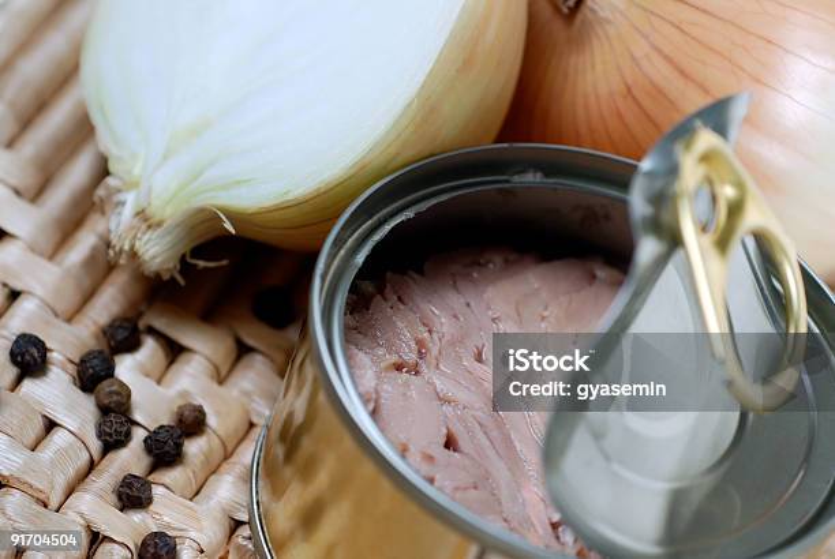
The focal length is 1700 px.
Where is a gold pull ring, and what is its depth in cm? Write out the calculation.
Location: (716, 258)
Edge pixels: (700, 127), (777, 405)
Span in pixels = sqrt((777 - 700)^2 + (405 - 127)^2) = 288 px
Physical span ≈ 3.2 cm
Depth = focal length * physical span / span in pixels = 1700 * 3.2 / 288 = 18.9 cm
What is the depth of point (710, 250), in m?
0.19
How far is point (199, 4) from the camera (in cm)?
24.1
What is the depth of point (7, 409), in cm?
23.3
